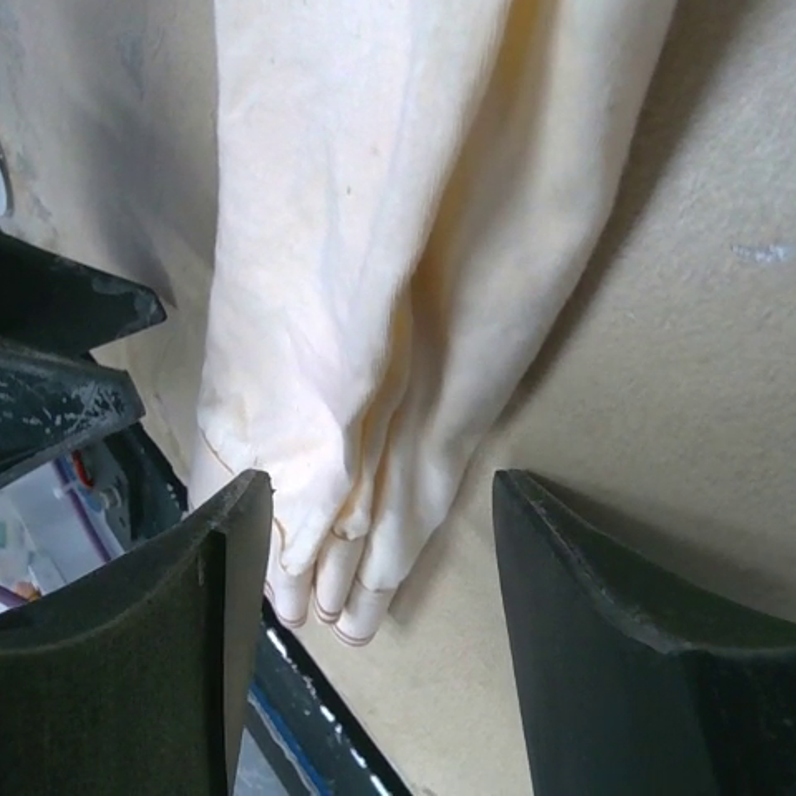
1. What's the approach distance from the fingertips to the cloth located at column 428, row 116?
1.4 cm
2. How far must the arm move sideways so the gripper is aligned with the cloth located at column 428, row 116?
right: 0.7 cm
